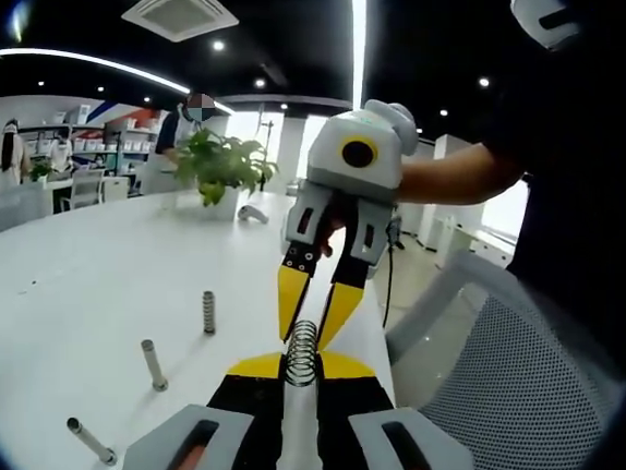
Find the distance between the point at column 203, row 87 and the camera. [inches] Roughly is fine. Roughly 155 in from the viewpoint.
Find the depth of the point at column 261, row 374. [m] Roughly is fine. Roughly 0.08 m from the viewpoint.
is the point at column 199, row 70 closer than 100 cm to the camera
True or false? false
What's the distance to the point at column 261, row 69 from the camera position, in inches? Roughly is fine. Its depth is about 131 in.
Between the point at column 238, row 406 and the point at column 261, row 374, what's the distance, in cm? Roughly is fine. 2 cm
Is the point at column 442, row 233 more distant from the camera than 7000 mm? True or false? false
